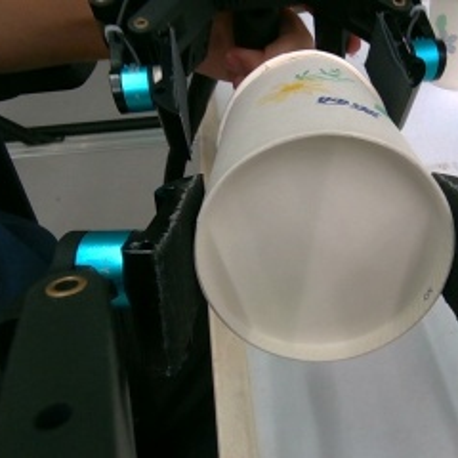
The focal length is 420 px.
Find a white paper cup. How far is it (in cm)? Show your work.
Pixel: (325, 237)
Edges: (201, 286), (409, 148)
Size in pixels = √((409 - 201)² + (286 - 148)²) = 250 px
Real size ≈ 5.0 cm
Distance from the camera = focal length · real size / size in pixels = 420 · 5.0 / 250 = 8.4 cm
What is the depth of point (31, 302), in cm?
6.4
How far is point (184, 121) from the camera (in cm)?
14.3
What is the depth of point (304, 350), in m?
0.092
